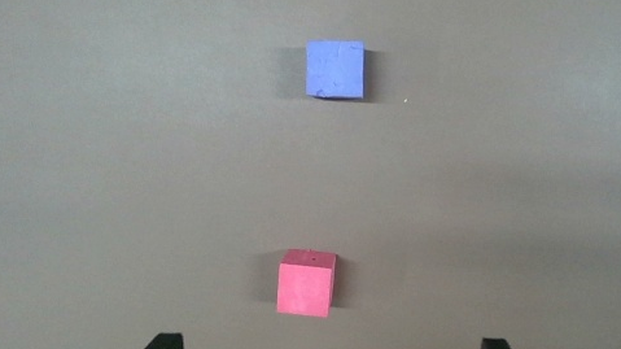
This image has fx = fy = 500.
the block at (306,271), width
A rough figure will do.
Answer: Around 6 cm
